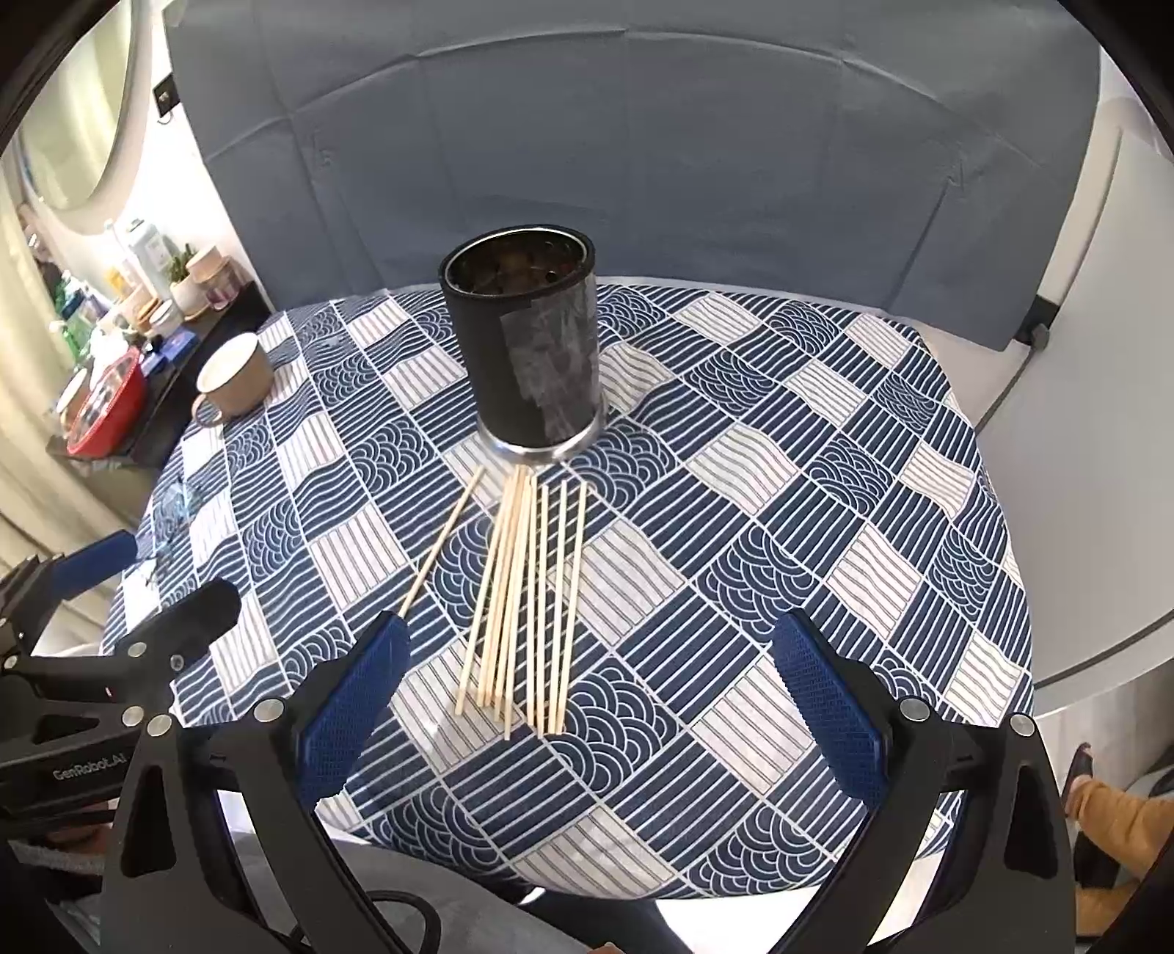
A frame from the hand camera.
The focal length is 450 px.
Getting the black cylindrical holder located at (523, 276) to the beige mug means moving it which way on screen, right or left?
left
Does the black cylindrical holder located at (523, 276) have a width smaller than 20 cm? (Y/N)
Y.
